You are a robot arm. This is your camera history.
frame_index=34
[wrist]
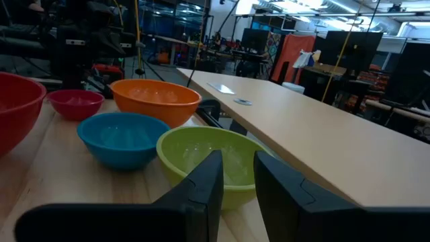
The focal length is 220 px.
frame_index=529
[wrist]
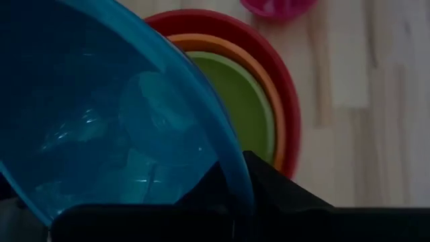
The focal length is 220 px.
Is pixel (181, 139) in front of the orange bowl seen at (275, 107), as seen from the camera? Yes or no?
yes
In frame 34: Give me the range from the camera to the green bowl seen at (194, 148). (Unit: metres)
Somewhere near 0.40 metres.
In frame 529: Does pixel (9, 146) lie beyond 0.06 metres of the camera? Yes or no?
yes
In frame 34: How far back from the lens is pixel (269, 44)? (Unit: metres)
3.83 metres from the camera.
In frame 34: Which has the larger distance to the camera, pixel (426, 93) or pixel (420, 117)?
Pixel (426, 93) is further.
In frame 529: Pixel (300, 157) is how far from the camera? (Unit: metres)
Maybe 0.28 metres.
